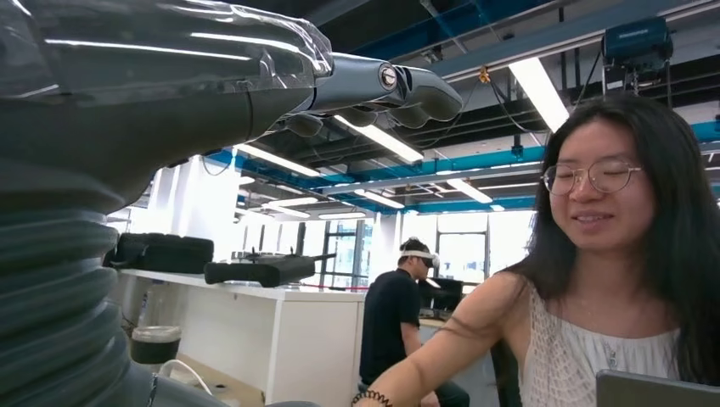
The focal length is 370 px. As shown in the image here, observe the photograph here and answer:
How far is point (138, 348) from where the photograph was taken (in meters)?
0.697
